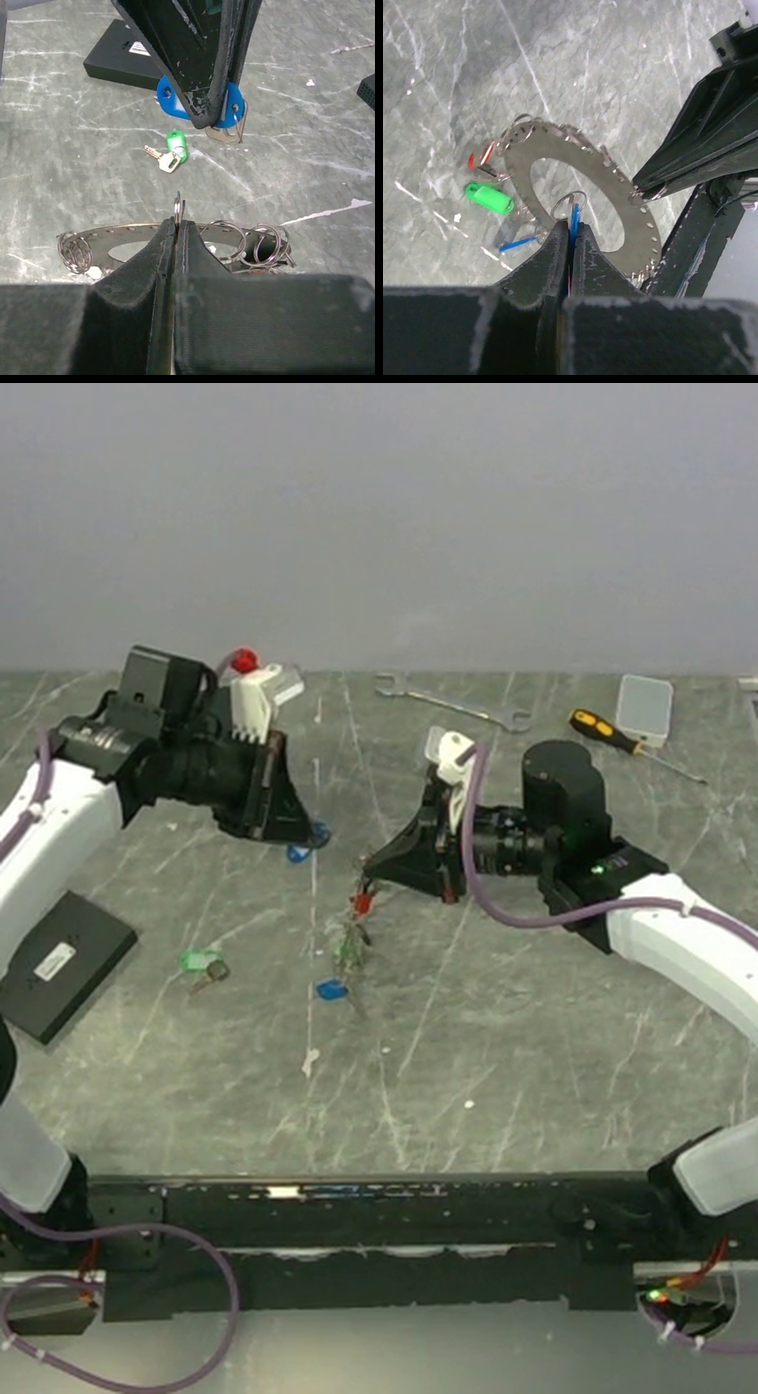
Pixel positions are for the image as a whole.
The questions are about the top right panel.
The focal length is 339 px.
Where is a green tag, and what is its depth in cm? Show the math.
Pixel: (488, 197)
Edges: (466, 185), (512, 209)
Apparent span = √((512 - 466)² + (209 - 185)²) = 52 px
Real span ≈ 5.1 cm
Depth = focal length × real span / apparent span = 339 × 5.1 / 52 = 33.2 cm
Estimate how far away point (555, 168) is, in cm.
38.6
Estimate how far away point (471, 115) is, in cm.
33.2
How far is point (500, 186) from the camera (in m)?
0.35
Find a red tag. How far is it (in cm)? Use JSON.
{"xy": [472, 160], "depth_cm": 31.6}
